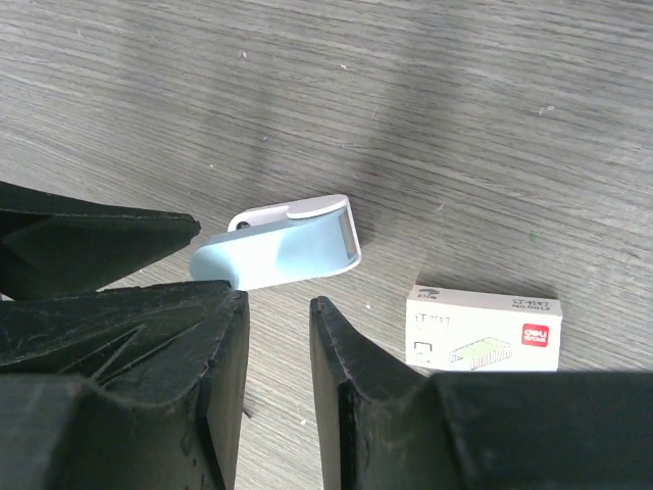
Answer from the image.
camera depth of the small staple box at <473, 331>	165 millimeters.
longest side of the stapler at <290, 240>	66 millimeters.
the stapler at <290, 240> z distance from camera	167 millimeters.
